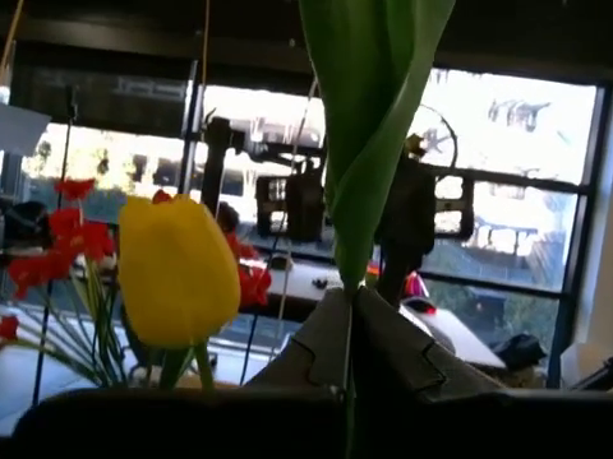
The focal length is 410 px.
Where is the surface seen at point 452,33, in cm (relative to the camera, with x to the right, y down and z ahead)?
(111.6, -149.5, 312.3)

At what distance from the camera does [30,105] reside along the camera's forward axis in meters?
3.608

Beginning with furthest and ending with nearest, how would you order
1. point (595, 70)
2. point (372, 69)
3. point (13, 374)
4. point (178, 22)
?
point (178, 22) → point (595, 70) → point (13, 374) → point (372, 69)

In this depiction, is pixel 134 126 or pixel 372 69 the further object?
pixel 134 126

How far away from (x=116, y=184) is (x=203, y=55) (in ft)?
4.258

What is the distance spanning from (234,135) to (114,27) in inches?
122.95

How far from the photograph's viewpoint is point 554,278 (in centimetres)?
321.1

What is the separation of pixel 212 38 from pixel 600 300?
3576 millimetres

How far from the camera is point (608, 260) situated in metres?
2.845

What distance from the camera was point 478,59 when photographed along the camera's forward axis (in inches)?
122.67

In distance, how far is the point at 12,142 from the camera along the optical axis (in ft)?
10.233

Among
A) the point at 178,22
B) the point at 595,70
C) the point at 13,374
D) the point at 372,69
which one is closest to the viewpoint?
the point at 372,69

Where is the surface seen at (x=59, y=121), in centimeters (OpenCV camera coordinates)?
(-212.2, -92.7, 357.7)

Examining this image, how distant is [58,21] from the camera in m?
3.481

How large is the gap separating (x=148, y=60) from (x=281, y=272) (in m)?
3.029

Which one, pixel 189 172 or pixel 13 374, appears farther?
pixel 189 172

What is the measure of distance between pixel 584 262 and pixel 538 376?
0.962 meters

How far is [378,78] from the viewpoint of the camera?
3.86 inches

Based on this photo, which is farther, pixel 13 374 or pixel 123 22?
pixel 123 22

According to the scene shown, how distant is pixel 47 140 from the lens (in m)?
3.570

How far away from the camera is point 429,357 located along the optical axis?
0.067m

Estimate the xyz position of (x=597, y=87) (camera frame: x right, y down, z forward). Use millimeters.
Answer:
(2233, -1095, 3106)

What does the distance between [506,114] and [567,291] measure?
1.473 metres
